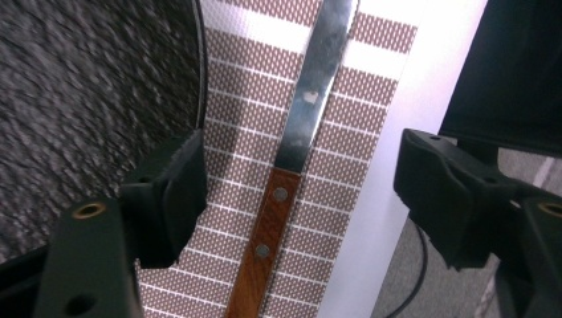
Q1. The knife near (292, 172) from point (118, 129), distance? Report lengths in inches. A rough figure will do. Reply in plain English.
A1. The 3D distance between the knife near (292, 172) and point (118, 129) comes to 3 in.

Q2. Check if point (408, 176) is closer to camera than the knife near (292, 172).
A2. yes

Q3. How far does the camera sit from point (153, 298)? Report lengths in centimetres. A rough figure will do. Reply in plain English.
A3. From the viewpoint of this photo, point (153, 298) is 14 cm away.

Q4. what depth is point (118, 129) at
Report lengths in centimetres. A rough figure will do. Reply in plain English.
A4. From the lens, point (118, 129) is about 12 cm away.

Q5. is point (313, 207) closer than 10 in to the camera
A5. yes

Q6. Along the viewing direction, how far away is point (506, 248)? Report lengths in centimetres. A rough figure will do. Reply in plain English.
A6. From the viewpoint of this photo, point (506, 248) is 7 cm away.

